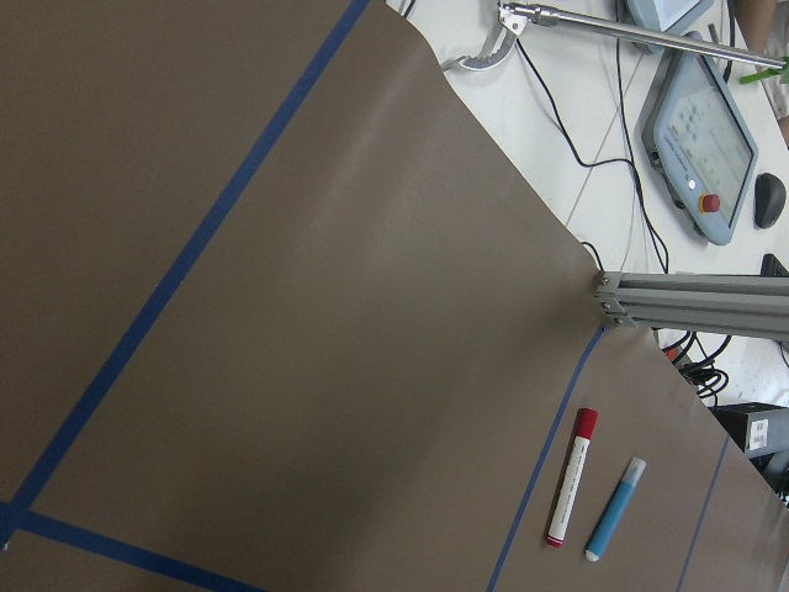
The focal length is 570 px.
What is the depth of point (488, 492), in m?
0.53
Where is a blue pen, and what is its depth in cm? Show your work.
Pixel: (596, 548)
Edge pixels: (590, 560), (640, 459)
Size in pixels = sqrt((640 - 590)^2 + (560 - 459)^2) = 113 px
Physical size: about 13.4 cm
Depth = focal length * physical size / size in pixels = 570 * 13.4 / 113 = 67.6 cm
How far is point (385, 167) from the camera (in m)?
0.43
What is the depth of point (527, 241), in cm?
53.7
